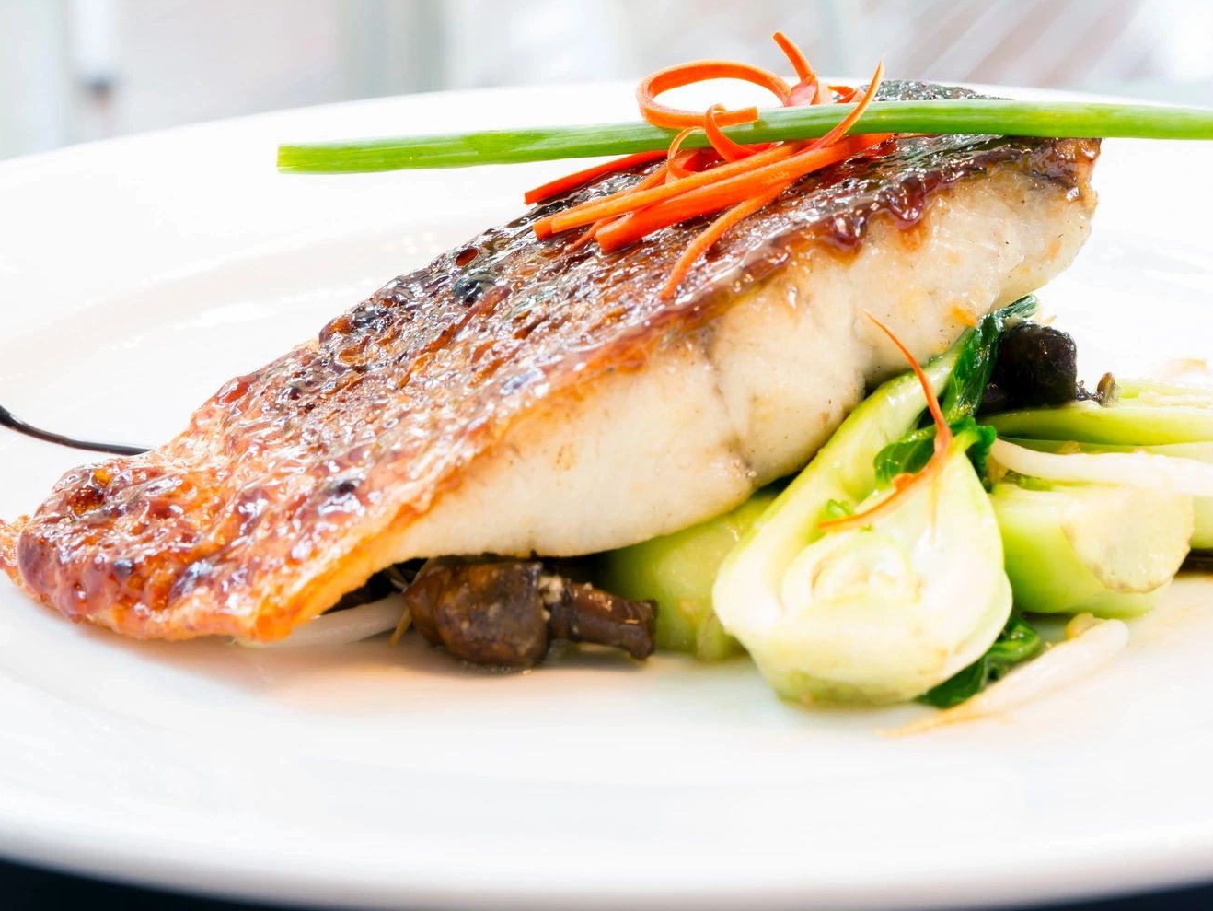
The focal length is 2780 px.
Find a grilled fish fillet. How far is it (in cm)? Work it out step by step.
Position in the image: (551, 394)
Endpoints: (27, 586), (1091, 195)
Size in the image = √((1091 − 27)² + (586 − 195)²) = 1134 px
Real size ≈ 14.4 cm
Distance = focal length × real size / size in the image = 2780 × 14.4 / 1134 = 35.3 cm
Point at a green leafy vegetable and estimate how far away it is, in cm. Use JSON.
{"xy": [903, 120], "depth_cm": 37.2}
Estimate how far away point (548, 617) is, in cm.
33.5
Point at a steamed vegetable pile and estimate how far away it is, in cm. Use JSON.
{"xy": [971, 519], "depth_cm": 33.5}
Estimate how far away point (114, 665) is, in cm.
32.8
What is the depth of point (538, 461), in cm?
34.1
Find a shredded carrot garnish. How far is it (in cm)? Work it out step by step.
Position in the image: (712, 164)
Endpoints: (541, 236), (879, 80)
Size in the image = √((879 − 541)² + (236 − 80)²) = 372 px
Real size ≈ 5.0 cm
Distance = focal length × real size / size in the image = 2780 × 5.0 / 372 = 37.4 cm
